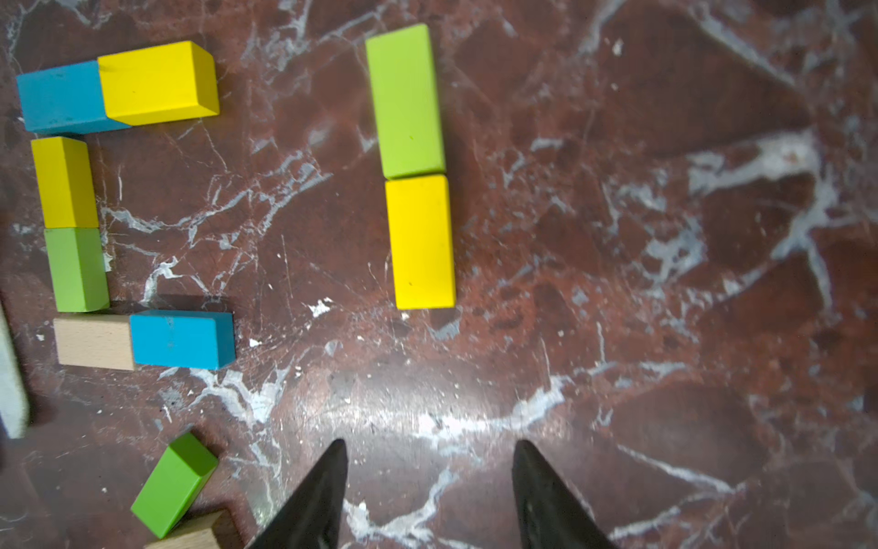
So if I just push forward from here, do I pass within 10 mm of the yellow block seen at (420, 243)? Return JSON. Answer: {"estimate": false}
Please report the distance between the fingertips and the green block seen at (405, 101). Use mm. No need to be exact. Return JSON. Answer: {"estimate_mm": 138}
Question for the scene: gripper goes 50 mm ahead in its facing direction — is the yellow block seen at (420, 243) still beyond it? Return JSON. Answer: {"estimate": true}
